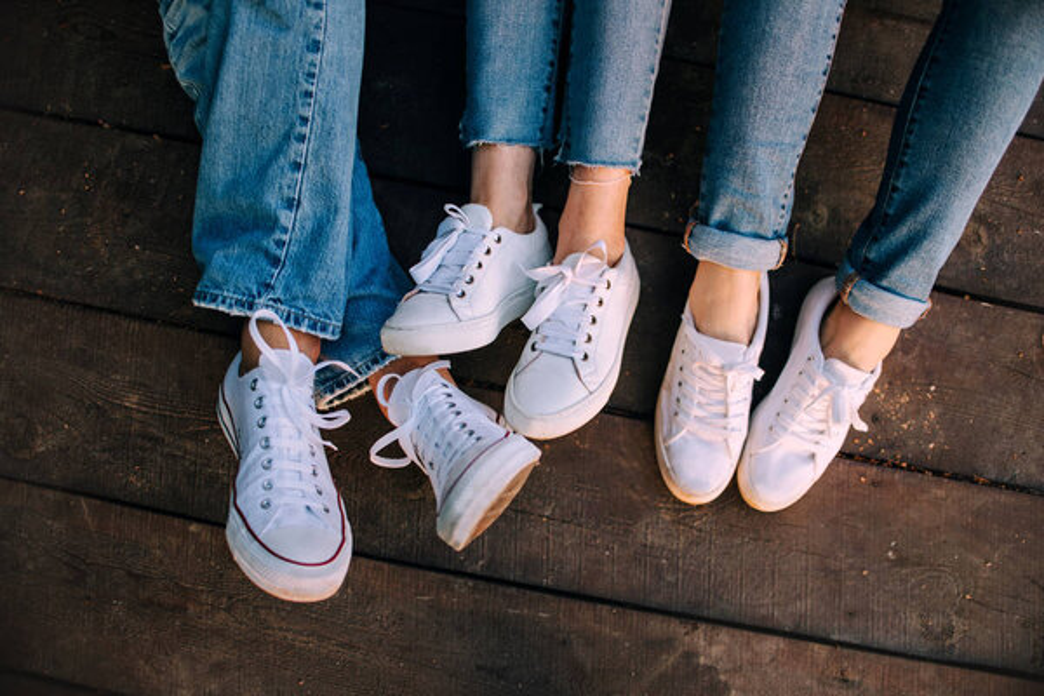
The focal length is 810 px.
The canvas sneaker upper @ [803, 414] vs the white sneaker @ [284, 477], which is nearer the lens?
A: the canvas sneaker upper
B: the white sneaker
B
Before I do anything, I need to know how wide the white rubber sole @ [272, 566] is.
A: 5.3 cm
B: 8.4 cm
B
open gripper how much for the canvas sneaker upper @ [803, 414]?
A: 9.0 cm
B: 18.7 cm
A
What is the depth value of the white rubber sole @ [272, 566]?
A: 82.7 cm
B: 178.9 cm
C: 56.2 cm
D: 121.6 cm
C
